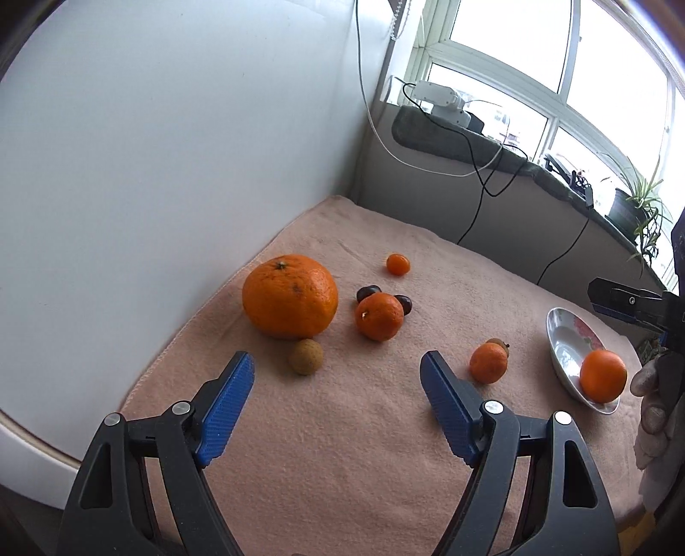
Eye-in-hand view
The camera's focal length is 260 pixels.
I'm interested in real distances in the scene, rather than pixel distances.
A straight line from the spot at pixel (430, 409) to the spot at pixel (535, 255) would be 50.9 cm long.
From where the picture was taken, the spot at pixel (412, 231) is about 40.2 cm away.
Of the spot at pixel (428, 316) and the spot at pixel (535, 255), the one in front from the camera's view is the spot at pixel (428, 316).
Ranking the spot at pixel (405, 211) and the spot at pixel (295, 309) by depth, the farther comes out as the spot at pixel (405, 211).
